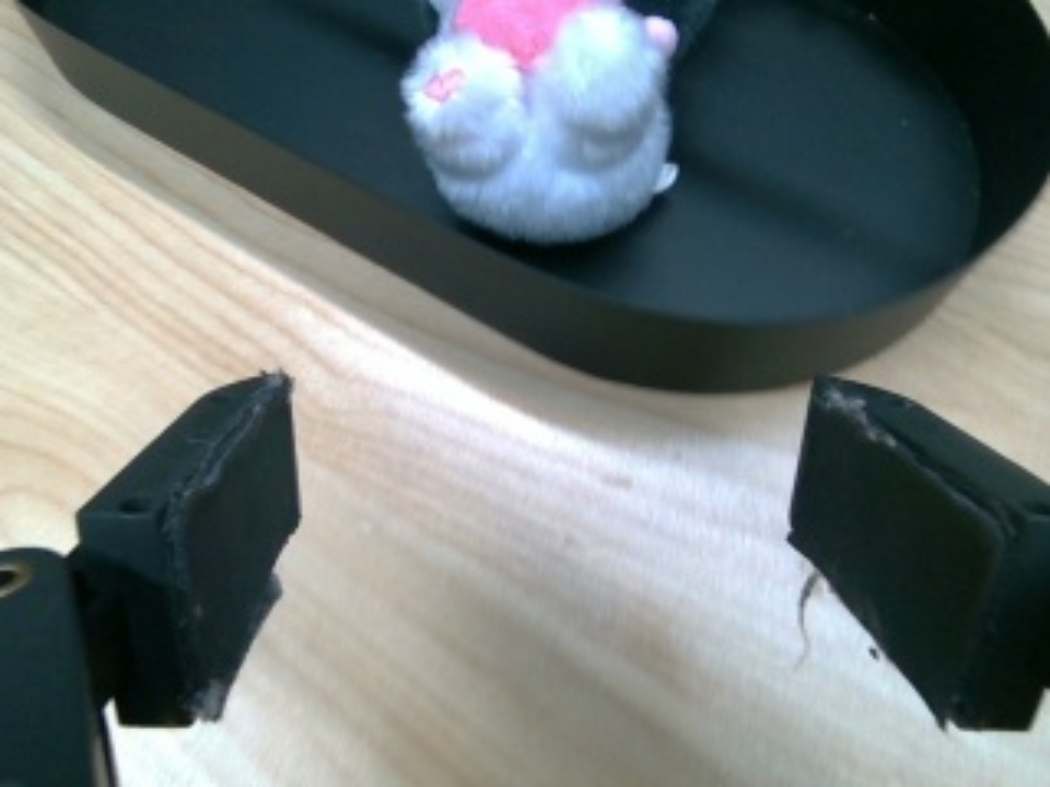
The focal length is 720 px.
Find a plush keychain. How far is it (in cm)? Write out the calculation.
Location: (533, 83)
Opposite edges: (408, 121), (667, 121)
Size in pixels = 667 − 408 = 259 px
Real size ≈ 5.1 cm
Distance = focal length × real size ÷ size in pixels = 720 × 5.1 ÷ 259 = 14.2 cm
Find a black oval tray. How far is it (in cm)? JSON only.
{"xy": [867, 109], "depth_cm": 19.1}
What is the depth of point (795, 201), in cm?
17.8
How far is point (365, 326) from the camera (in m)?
0.168
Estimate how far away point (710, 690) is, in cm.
13.0
